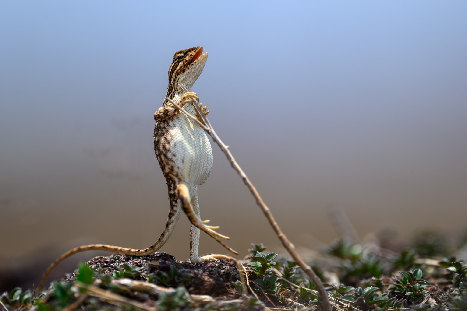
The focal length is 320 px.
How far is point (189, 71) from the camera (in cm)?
15.8
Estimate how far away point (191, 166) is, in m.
0.135
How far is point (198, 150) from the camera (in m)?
0.140
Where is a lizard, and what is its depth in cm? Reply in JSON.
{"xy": [175, 162], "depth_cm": 13.3}
